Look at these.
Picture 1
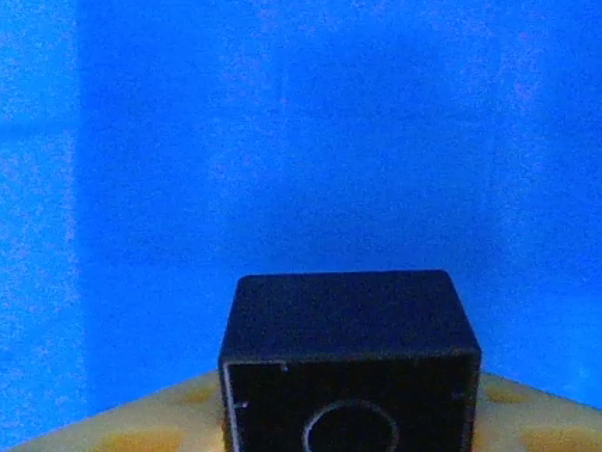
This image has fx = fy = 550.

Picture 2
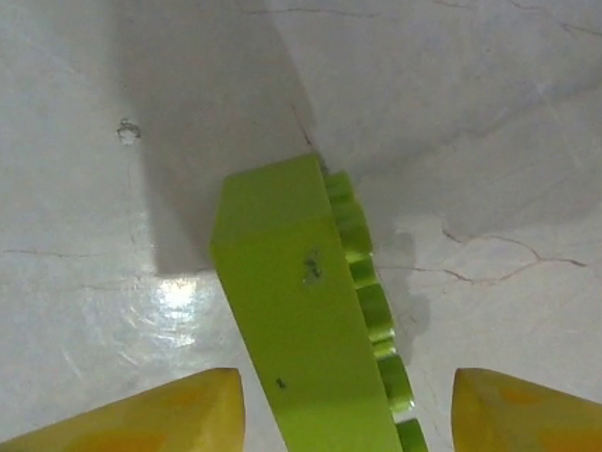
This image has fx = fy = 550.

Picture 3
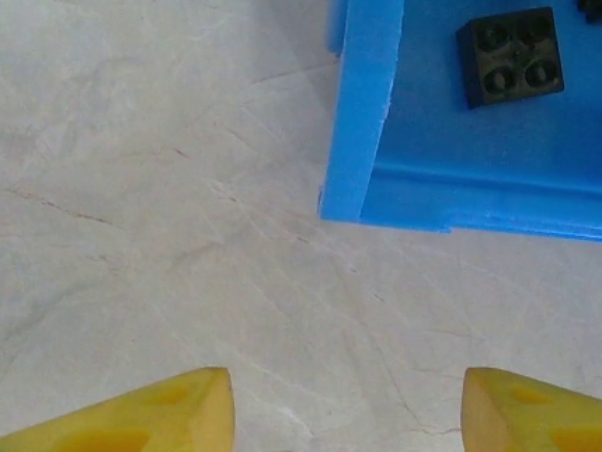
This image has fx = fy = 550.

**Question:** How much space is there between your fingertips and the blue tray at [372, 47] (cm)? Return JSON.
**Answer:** {"result_cm": 6.7}

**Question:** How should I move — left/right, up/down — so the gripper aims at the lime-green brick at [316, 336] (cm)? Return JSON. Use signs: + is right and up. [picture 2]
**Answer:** {"right_cm": -0.5, "up_cm": 1.3}

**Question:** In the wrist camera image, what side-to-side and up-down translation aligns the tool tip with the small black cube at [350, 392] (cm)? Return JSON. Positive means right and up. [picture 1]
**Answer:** {"right_cm": 0.0, "up_cm": 1.8}

